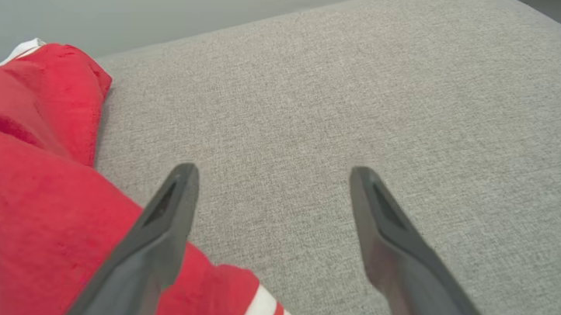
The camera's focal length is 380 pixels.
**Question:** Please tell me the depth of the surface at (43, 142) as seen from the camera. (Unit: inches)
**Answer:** It's about 7.2 inches away.

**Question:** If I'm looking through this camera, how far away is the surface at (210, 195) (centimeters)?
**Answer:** The surface at (210, 195) sits about 21.0 centimeters away.

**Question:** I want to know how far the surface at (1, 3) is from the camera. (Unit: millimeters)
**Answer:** 500 millimeters, roughly.

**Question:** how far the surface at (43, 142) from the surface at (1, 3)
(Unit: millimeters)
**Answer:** approx 472 millimeters

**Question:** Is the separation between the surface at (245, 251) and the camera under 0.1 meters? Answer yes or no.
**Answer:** No.

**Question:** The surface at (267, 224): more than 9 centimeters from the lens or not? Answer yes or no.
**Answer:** Yes.

